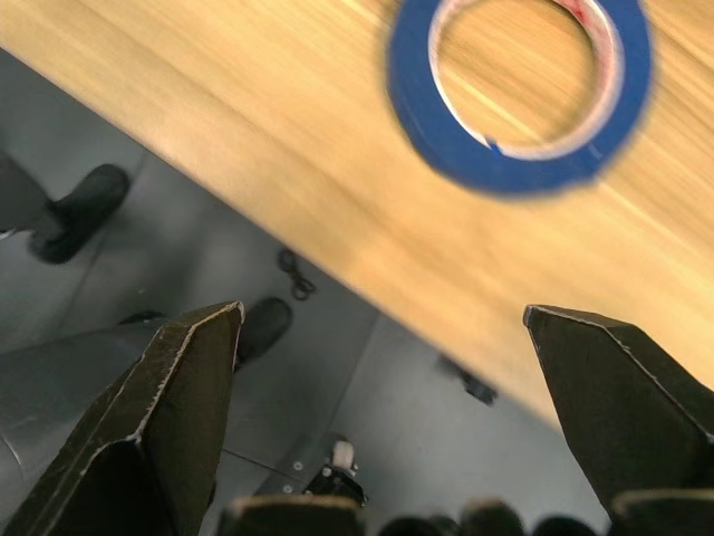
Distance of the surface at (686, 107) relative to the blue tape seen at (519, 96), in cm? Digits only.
8.5
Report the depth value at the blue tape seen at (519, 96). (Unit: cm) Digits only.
19.8
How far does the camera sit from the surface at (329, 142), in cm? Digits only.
18.6
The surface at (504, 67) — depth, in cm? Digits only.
19.8
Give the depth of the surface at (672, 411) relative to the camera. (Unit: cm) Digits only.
6.1
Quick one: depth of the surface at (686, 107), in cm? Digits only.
20.9
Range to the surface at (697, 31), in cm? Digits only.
21.1
